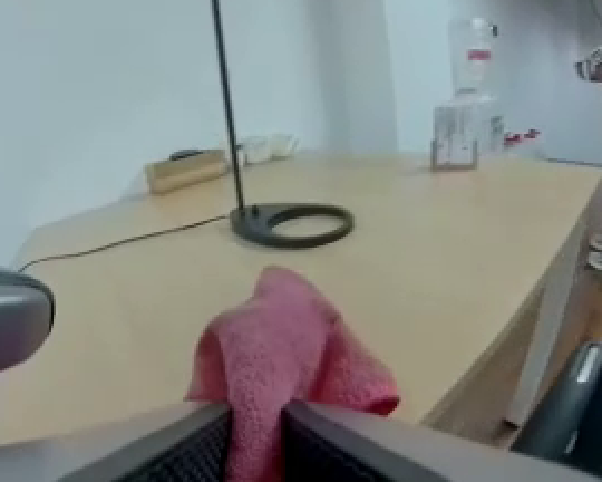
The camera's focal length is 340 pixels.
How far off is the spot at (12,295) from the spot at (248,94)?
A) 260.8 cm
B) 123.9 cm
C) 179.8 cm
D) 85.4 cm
B
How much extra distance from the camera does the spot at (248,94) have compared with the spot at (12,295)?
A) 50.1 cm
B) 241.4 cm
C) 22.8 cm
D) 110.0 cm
D
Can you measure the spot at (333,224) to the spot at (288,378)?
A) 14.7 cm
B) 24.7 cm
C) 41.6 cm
C
